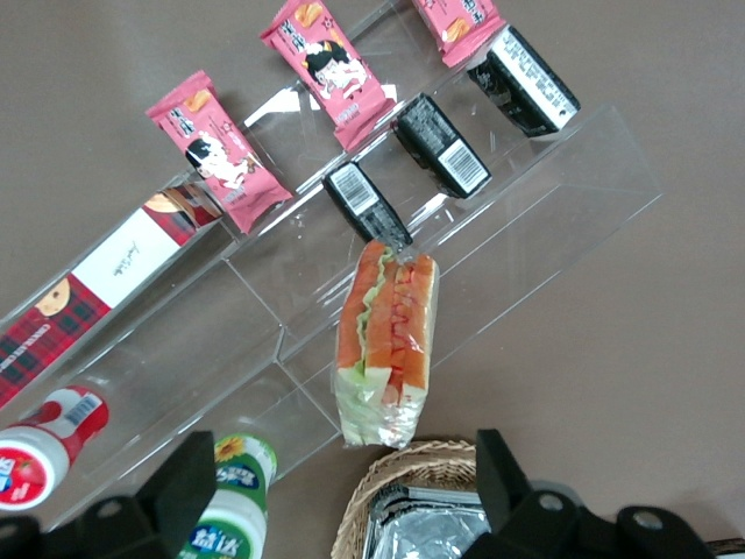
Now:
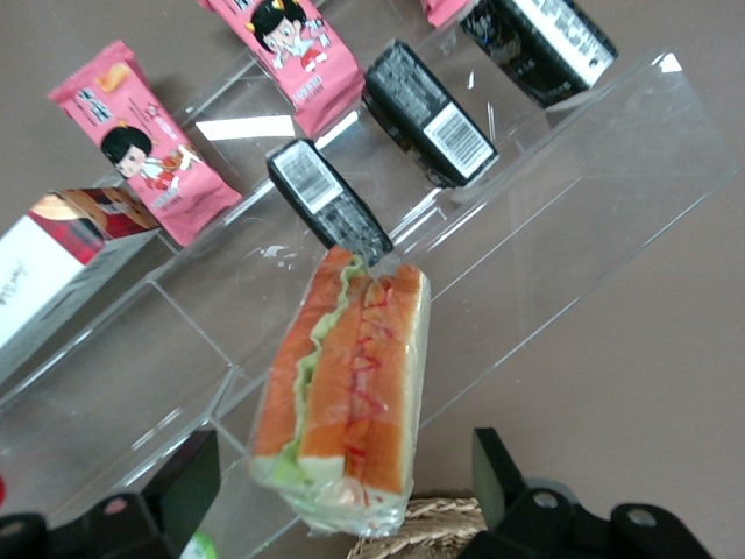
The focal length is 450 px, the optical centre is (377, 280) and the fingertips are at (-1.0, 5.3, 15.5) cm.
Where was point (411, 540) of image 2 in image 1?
[413, 467]
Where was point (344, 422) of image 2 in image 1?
[390, 351]
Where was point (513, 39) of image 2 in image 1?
[506, 92]
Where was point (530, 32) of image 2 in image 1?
[517, 89]
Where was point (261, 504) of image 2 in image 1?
[308, 423]
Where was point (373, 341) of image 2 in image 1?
[403, 305]
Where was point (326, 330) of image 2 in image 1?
[372, 297]
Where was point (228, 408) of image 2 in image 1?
[286, 355]
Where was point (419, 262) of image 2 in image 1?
[431, 252]
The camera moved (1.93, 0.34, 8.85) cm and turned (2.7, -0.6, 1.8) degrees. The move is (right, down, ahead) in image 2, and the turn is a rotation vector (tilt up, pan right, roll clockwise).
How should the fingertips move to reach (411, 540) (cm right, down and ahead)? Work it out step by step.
Match in image 1: (413, 467)
Lens distortion: small
Corrected for the turn = (413, 467) rotated by (-2.7, 0.6, -1.8) degrees = (425, 491)
Disparity in y = 491 - 540 = -49 px
Pixels from centre = 491 - 280 = 211 px
Depth = (focal length × move down - pixels from centre × move ahead) / disparity = (450 × 0.34 - 211 × 8.85) / (-49) = (153 - 1867.35) / (-49) = -1714.35 / (-49) = 35.0 cm
Right of the camera ≈ 2.7 cm
Down from the camera ≈ 20.5 cm
Offset = (right, down, depth) - fingertips = (2.7, 20.5, 35.0) - (-1.0, 5.3, 15.5) = (3.7, 15.2, 19.5) cm
Would the fingertips close on that exact spot? no
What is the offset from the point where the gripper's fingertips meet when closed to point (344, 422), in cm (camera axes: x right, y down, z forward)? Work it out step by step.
Match in image 1: (390, 351)
Lens distortion: small
Corrected for the turn = (390, 351) rotated by (-2.7, 0.6, -1.8) degrees = (397, 372)
Disparity in x = 397 - 344 = 53 px
Pixels from centre = 397 - 377 = 20 px
Depth = (focal length × move right - pixels from centre × move ahead) / disparity = (450 × 1.93 - 20 × 8.85) / 53 = (868.5 - 177) / 53 = 691.5 / 53 = 13.0 cm
Right of the camera = (x - centre x) × depth / focal length = (344 - 377) × 13.0 / 450 = -1.0 cm
Down from the camera = (y - centre y) × depth / focal length = (422 - 280) × 13.0 / 450 = 4.1 cm
Offset = (right, down, depth) - fingertips = (-1.0, 4.1, 13.0) - (-1.0, 5.3, 15.5) = (0.0, -1.2, -2.5) cm
Would the fingertips close on that exact spot? maybe
